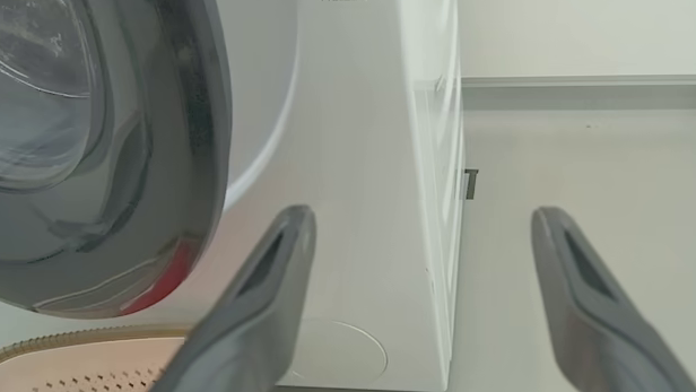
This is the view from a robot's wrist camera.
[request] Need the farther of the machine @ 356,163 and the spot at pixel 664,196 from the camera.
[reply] The spot at pixel 664,196, by depth.
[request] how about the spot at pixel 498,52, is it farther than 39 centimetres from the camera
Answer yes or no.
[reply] Yes.
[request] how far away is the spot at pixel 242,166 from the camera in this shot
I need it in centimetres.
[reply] Maybe 43.9 centimetres.
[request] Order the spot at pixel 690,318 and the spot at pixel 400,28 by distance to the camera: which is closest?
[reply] The spot at pixel 400,28 is closer.
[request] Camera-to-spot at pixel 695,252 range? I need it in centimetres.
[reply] Somewhere near 69.4 centimetres.
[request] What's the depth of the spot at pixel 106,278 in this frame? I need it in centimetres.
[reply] Approximately 38.9 centimetres.
